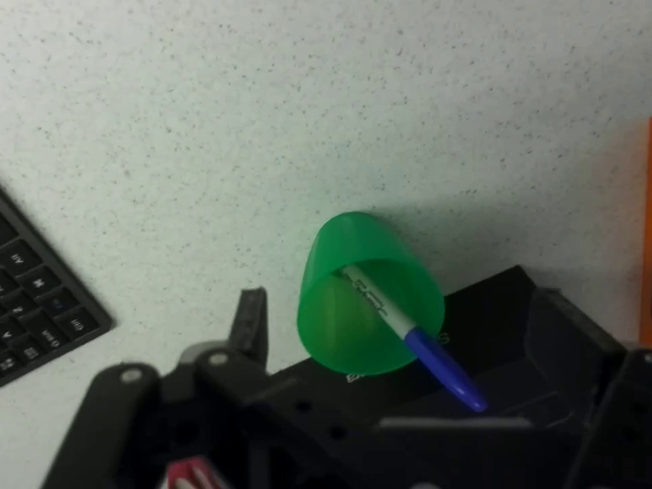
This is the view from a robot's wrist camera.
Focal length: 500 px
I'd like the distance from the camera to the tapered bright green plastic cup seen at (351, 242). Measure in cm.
around 26.9 centimeters
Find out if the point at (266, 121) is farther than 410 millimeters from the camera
no
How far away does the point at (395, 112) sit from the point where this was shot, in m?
around 0.291 meters
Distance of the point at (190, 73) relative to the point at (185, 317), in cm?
around 16.8 centimeters
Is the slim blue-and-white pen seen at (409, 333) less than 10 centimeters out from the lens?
no
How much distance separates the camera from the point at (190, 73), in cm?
around 27.0 centimeters
